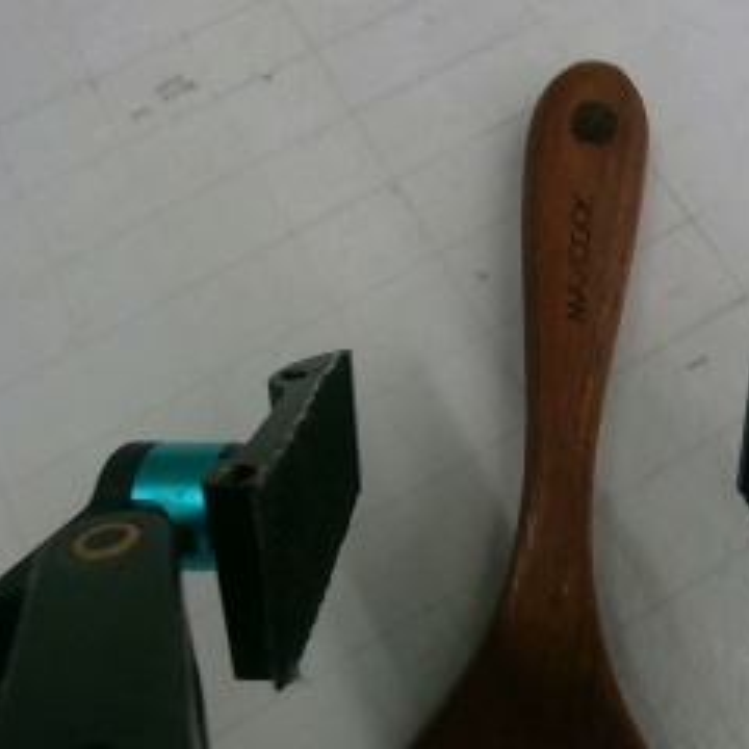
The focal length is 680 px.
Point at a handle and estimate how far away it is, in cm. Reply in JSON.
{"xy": [588, 120], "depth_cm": 13.1}
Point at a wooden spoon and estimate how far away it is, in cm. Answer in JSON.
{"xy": [538, 697], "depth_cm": 10.7}
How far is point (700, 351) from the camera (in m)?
0.126
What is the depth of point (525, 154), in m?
0.135
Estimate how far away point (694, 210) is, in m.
0.134
